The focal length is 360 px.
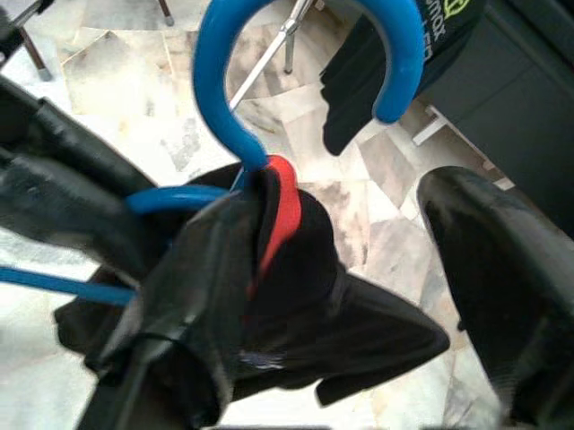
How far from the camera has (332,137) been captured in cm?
103.9

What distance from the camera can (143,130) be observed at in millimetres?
1018

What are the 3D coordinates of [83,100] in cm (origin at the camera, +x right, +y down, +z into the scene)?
(-55.3, -30.0, 98.3)

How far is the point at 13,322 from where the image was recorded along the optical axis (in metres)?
0.747

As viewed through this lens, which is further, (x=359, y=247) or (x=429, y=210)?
(x=359, y=247)

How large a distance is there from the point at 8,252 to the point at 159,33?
788mm

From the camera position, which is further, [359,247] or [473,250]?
[359,247]

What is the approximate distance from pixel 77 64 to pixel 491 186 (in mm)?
1198

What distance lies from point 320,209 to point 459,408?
4.186 ft

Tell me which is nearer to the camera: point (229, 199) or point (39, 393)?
point (229, 199)

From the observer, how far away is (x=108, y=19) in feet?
3.634

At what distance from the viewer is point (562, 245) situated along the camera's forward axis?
0.062m

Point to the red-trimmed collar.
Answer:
(279,210)

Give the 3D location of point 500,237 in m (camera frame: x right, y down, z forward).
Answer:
(0.039, 0.005, 0.065)

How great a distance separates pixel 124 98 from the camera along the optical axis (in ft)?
3.379

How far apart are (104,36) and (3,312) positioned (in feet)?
2.645

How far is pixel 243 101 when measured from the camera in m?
1.203

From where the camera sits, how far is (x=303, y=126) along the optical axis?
127.9 cm
